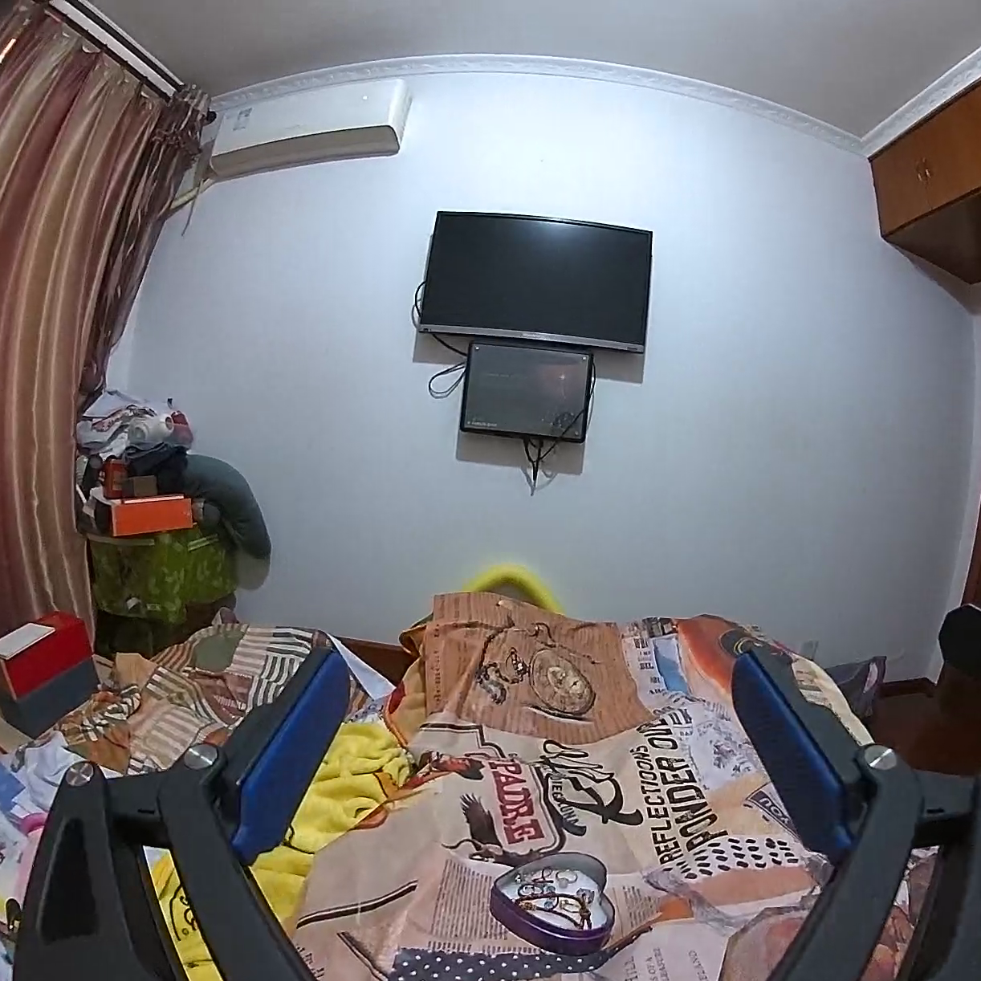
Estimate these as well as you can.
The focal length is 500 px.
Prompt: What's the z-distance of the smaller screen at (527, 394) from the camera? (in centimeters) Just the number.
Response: 150.6

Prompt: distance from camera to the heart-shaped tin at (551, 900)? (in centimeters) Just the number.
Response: 31.2

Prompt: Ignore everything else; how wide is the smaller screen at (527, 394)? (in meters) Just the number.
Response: 0.400

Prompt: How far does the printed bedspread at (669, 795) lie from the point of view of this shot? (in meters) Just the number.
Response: 0.479

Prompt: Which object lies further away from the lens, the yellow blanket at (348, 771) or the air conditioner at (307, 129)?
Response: air conditioner

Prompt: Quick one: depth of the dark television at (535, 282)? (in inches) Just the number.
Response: 57.3

